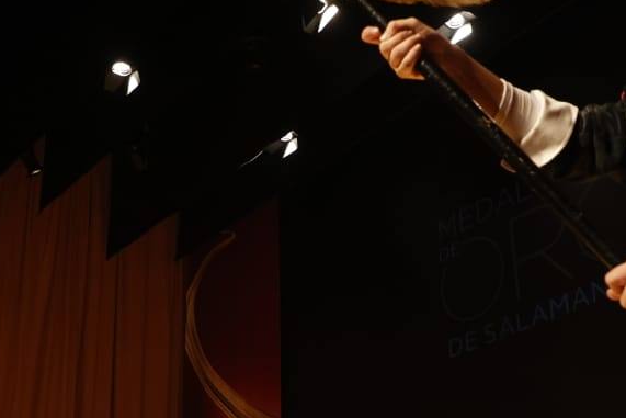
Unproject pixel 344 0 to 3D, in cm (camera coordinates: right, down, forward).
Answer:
(5, -30, 152)

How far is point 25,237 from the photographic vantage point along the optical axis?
11.6 metres

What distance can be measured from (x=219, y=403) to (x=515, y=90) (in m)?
10.0

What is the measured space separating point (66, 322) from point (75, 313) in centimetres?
14

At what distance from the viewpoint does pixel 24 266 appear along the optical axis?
11424 millimetres

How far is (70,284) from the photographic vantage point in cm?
1164

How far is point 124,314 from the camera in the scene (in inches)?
467

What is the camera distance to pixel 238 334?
36.6 feet

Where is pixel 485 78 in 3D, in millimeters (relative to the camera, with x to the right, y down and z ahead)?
(246, -185, 1485)

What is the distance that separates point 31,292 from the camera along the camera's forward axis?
11.4 metres

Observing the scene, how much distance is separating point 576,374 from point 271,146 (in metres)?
4.72

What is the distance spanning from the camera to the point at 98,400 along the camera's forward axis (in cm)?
1129

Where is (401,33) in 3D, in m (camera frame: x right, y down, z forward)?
(0.12, -0.24, 1.43)

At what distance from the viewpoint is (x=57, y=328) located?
37.4 feet

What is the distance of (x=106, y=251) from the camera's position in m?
12.0
